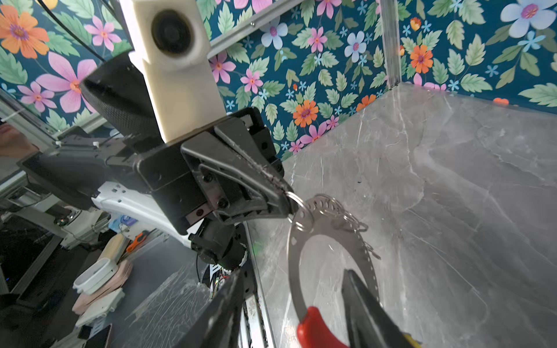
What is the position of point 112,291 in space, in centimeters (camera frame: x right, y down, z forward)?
(-54.2, 34.8, 58.7)

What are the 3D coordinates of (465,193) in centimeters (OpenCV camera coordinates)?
(33.9, 4.8, 38.3)

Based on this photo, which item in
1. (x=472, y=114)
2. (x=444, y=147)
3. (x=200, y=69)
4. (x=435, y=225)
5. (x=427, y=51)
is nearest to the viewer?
(x=200, y=69)

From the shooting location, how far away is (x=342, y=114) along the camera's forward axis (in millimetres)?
801

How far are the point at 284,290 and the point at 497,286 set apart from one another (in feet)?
1.121

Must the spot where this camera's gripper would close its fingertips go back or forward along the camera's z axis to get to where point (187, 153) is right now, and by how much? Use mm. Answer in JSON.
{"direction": "forward", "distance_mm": 27}

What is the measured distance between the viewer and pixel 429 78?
0.663m

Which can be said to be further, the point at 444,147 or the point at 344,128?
the point at 344,128

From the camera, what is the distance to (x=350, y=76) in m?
0.739

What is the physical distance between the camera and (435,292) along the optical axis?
1.003 feet

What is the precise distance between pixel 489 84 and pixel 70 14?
101.7 cm

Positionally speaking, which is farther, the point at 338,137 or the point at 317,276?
the point at 338,137

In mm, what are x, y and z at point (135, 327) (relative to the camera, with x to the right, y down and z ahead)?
(-390, 373, 487)

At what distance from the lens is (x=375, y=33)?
69.5 centimetres

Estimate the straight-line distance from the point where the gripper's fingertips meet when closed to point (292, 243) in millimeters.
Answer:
16

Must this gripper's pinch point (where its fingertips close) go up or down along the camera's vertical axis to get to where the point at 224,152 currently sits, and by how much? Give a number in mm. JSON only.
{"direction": "up", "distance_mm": 59}

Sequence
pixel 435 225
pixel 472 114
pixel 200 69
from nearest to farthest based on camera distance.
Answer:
pixel 200 69 < pixel 435 225 < pixel 472 114

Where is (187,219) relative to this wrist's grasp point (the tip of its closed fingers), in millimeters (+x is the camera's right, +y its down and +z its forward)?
(-79, -13, 55)

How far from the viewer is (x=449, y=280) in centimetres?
30.7

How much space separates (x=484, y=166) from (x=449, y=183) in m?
0.076

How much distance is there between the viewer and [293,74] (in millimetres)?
662

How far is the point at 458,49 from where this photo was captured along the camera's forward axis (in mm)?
541

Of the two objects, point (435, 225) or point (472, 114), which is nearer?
point (435, 225)

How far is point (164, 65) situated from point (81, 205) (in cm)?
40.9

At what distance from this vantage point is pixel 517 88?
1.540 feet

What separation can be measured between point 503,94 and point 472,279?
1.560ft

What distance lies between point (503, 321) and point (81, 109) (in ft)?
3.030
